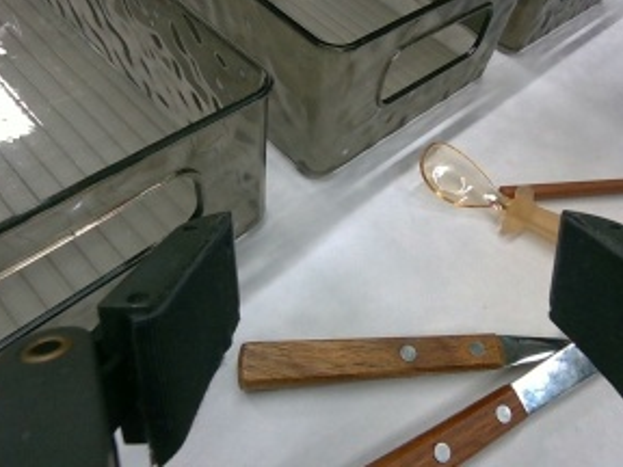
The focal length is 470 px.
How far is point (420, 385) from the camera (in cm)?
17.9
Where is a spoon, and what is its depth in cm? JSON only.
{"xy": [455, 180], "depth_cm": 24.5}
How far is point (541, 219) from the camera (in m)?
0.23
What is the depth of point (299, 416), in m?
0.17
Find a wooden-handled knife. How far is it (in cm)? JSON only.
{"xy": [277, 364], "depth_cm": 16.6}
